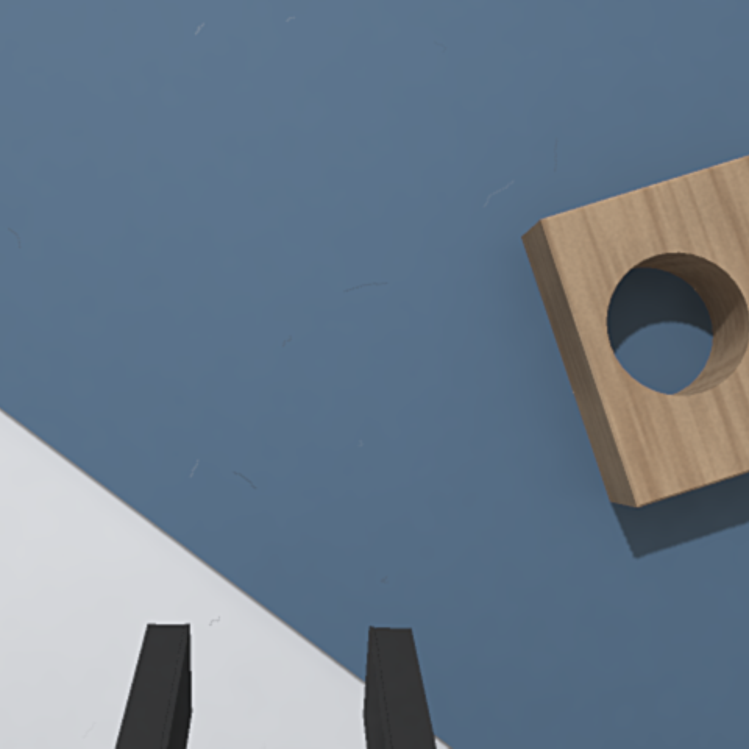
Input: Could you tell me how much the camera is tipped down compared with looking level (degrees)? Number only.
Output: 83
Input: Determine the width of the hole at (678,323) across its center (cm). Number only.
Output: 3
